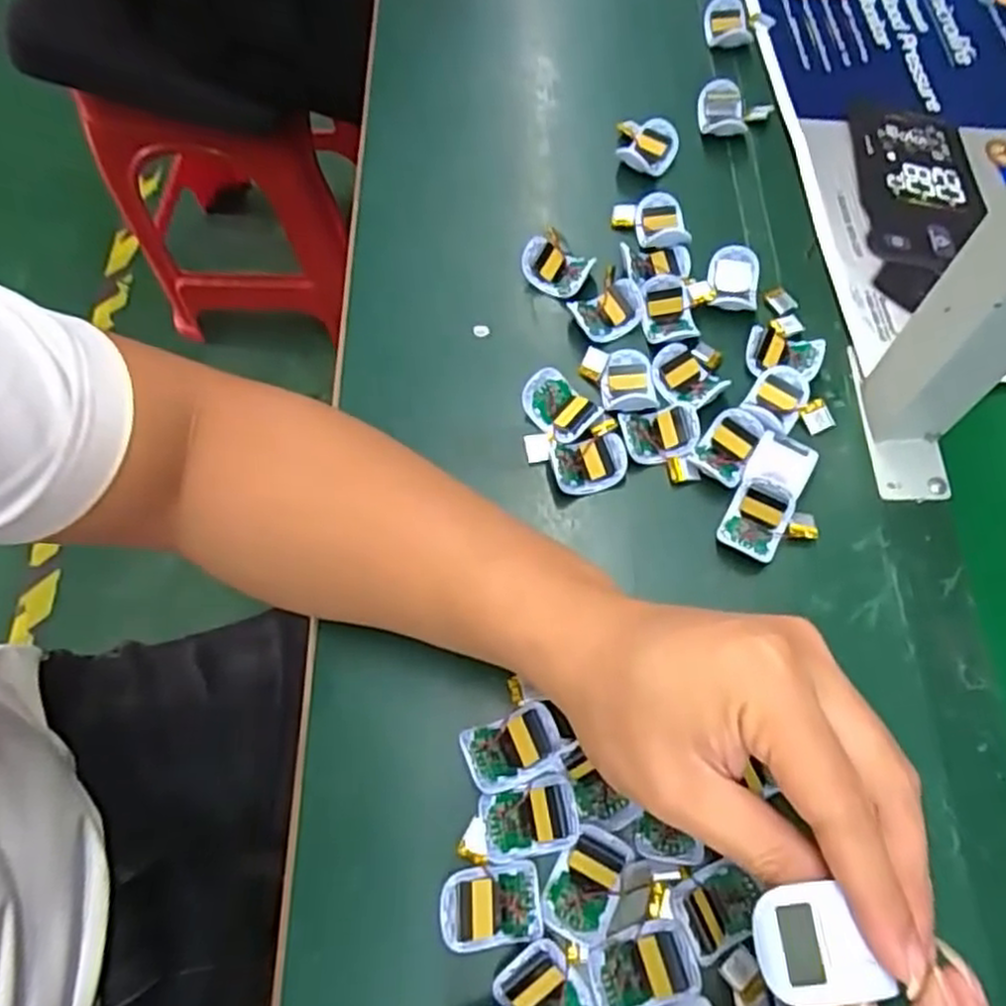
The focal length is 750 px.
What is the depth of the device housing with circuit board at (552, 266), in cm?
46.2
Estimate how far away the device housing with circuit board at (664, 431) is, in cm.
41.3
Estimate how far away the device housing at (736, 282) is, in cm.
45.7
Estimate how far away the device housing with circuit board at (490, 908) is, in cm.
31.5
